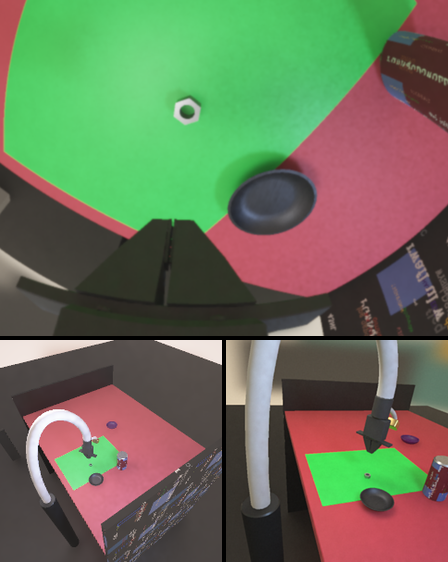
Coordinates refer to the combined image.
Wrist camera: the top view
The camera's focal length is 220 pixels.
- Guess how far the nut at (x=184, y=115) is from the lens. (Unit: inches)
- Depth: 6.6 inches.
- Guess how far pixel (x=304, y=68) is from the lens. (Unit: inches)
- Depth: 6.0 inches.
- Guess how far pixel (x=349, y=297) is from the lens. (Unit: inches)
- Depth: 15.4 inches.
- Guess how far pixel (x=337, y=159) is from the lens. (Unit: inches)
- Depth: 8.1 inches.
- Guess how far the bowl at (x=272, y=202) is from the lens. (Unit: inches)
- Depth: 9.0 inches.
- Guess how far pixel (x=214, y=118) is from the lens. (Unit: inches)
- Depth: 6.9 inches.
